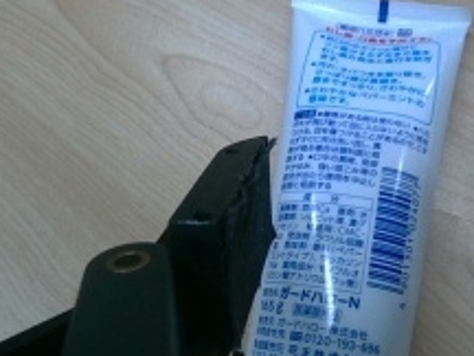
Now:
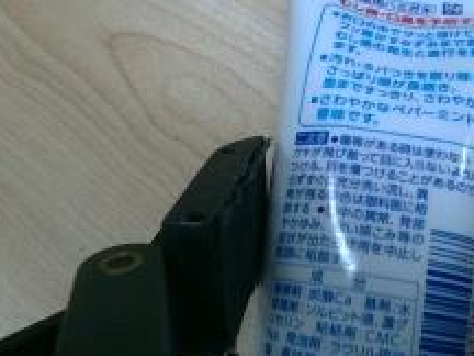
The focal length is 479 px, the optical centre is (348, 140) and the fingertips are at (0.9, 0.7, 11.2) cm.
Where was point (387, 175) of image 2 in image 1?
[354, 134]
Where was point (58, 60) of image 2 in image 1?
[126, 75]
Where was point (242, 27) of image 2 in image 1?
[257, 49]
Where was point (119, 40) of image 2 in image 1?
[170, 61]
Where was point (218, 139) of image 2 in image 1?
[240, 126]
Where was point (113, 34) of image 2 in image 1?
[165, 56]
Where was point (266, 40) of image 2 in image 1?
[275, 58]
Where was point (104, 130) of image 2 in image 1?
[159, 123]
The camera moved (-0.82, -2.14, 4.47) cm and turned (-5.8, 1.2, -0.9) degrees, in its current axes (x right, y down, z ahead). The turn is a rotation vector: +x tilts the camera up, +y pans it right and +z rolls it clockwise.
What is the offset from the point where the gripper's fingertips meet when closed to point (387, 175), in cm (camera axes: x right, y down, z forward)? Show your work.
Same point in image 1: (354, 134)
Lens distortion: small
Corrected for the turn = (354, 134) rotated by (5.8, -1.2, 0.9) degrees = (344, 85)
Disparity in y = 85 - 175 = -90 px
Pixels from centre = 85 - 140 = -55 px
Depth = (focal length * move down - pixels from centre * move ahead) / disparity = (479 * (-2.14) - (-55) * 4.47) / (-90) = (-1025.06 - (-245.85)) / (-90) = -779.21 / (-90) = 8.7 cm
Right of the camera = (x - centre x) * depth / focal length = (387 - 348) * 8.7 / 479 = 0.7 cm
Down from the camera = (y - centre y) * depth / focal length = (175 - 140) * 8.7 / 479 = 0.6 cm
Offset = (right, down, depth) - fingertips = (0.7, 0.6, 8.7) - (0.9, 0.7, 11.2) = (-0.2, -0.1, -2.5) cm
Would closing now pinch that exact spot? yes
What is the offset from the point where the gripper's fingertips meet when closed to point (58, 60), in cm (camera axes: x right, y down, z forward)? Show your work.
Same point in image 1: (126, 75)
Lens distortion: small
Corrected for the turn = (126, 75) rotated by (5.8, -1.2, 0.9) degrees = (111, 20)
Disparity in x = 111 - 58 = 53 px
Pixels from centre = 111 - 348 = -237 px
Depth = (focal length * move right - pixels from centre * move ahead) / disparity = (479 * (-0.82) - (-237) * 4.47) / 53 = (-392.78 - (-1059.39)) / 53 = 666.61 / 53 = 12.6 cm
Right of the camera = (x - centre x) * depth / focal length = (58 - 348) * 12.6 / 479 = -7.6 cm
Down from the camera = (y - centre y) * depth / focal length = (60 - 140) * 12.6 / 479 = -2.1 cm
Offset = (right, down, depth) - fingertips = (-7.6, -2.1, 12.6) - (0.9, 0.7, 11.2) = (-8.5, -2.8, 1.4) cm
Would closing now pinch that exact spot? no
